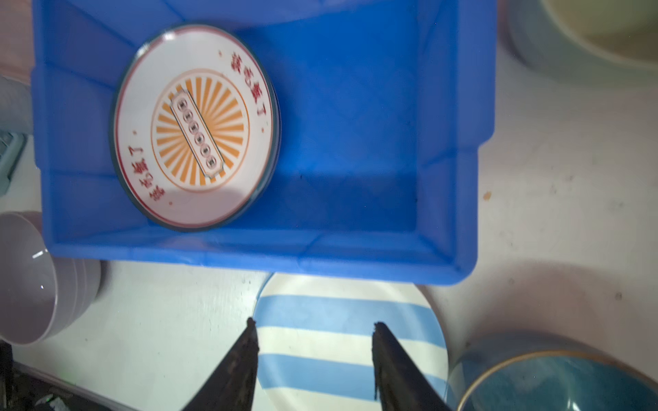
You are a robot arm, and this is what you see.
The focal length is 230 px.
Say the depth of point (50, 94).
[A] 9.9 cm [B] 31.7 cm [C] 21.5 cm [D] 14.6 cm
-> C
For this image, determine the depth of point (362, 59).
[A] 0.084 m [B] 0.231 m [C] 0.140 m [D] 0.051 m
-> B
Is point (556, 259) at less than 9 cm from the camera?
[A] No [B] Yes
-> A
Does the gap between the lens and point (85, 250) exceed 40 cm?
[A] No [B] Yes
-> A
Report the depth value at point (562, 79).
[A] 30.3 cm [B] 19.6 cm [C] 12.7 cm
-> B
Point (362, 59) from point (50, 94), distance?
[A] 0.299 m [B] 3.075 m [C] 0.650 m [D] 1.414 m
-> A
